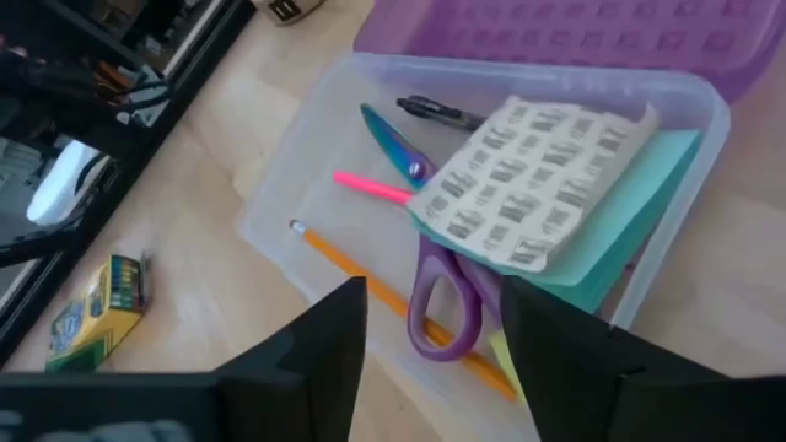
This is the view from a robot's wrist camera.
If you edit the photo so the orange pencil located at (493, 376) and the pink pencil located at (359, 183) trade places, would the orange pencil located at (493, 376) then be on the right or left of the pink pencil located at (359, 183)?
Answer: left
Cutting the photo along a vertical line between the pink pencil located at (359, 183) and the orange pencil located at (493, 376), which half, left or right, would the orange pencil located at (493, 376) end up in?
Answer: right
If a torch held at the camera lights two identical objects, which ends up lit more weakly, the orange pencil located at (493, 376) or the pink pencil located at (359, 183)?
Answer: the pink pencil
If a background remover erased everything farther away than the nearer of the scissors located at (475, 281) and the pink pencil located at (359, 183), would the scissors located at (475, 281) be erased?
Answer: no
